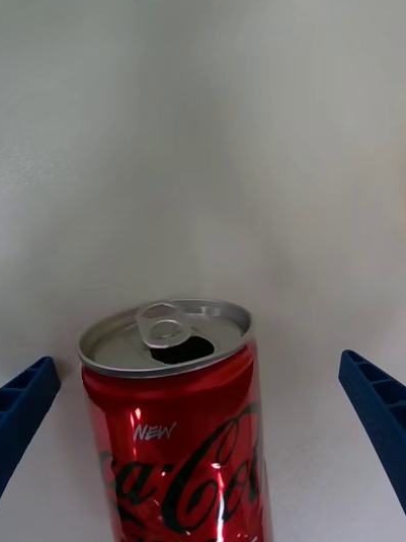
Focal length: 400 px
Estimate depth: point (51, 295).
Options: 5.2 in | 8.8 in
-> 5.2 in
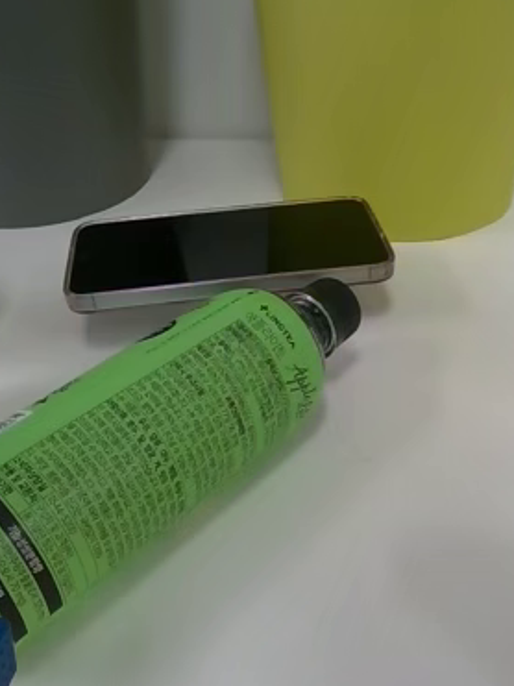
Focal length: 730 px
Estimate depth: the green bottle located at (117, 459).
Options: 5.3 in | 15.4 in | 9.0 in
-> 9.0 in
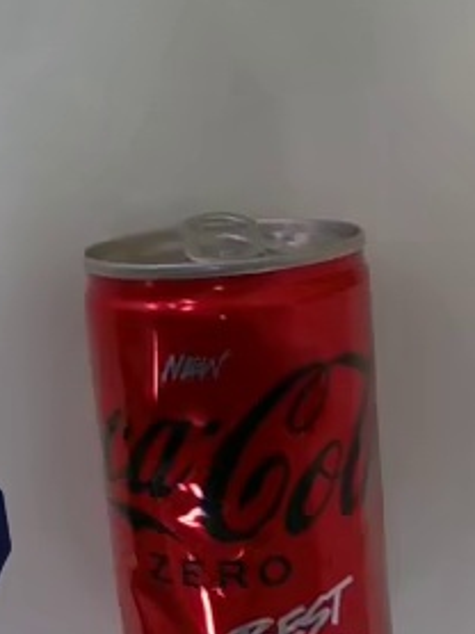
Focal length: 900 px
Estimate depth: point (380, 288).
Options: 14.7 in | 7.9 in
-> 7.9 in
